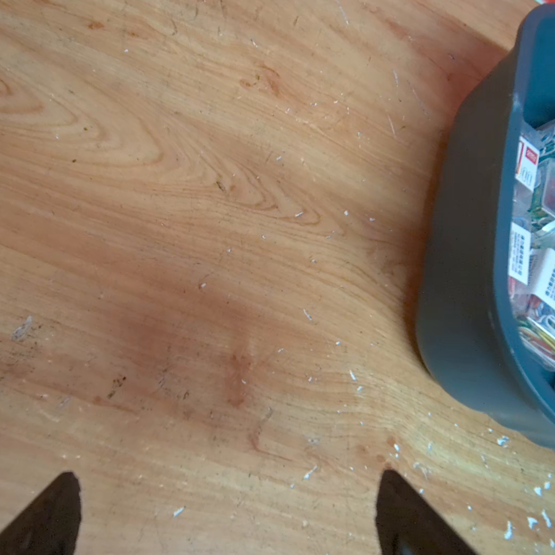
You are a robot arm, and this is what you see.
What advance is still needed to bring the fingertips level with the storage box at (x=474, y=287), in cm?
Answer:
Roughly 7.9 cm ahead of the tips.
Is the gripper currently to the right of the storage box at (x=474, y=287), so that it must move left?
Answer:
no
